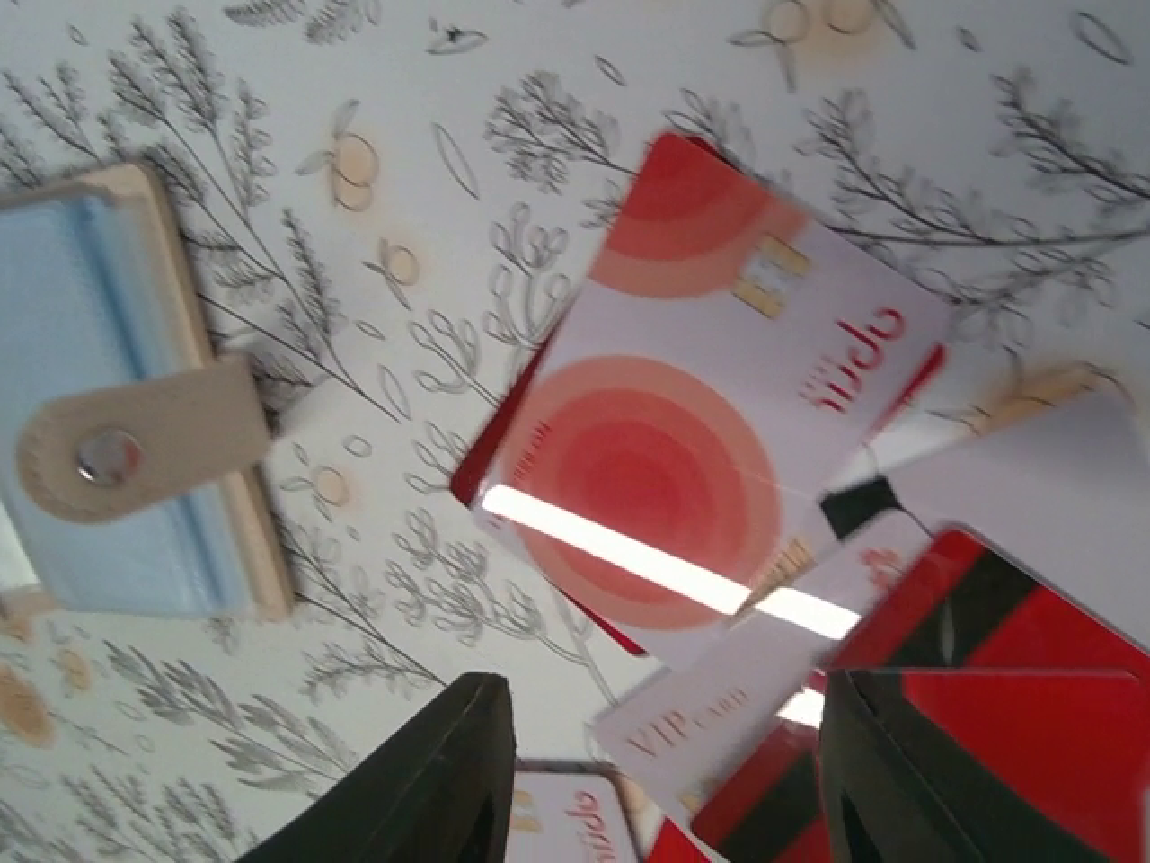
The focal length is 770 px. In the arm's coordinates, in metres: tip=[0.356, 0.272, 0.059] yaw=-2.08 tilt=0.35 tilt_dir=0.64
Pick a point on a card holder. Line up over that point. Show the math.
Card holder: pixel (110, 427)
Going straight down, the gripper lands at: (764, 551)
Offset right in the image ≈ -0.104 m
Offset up in the image ≈ 0.027 m
Image right, in the arm's axes = (cos(yaw), sin(yaw)) = (cos(-2.08), sin(-2.08)) = (-0.487, -0.873)
Image up, in the arm's axes = (-sin(yaw), cos(yaw)) = (0.873, -0.487)
Move = offset right * image right + offset up * image up = -0.104 * (-0.487, -0.873) + 0.027 * (0.873, -0.487) = (0.074, 0.078) m
Target = tip + move = (0.356, 0.272) + (0.074, 0.078) = (0.430, 0.350) m
Length of the move = sqrt(0.074^2 + 0.078^2) = 0.108 m
Lined up before the move (within 0.02 m)? 0.108 >= 0.02, so no
